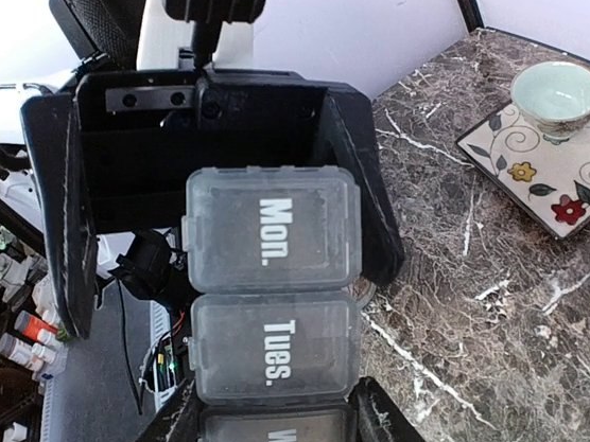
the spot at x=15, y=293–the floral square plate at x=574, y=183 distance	1.500 meters
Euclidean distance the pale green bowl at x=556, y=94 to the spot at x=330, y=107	0.405 meters
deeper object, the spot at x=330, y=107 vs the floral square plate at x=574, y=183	the floral square plate at x=574, y=183
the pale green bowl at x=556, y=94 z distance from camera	0.360 meters
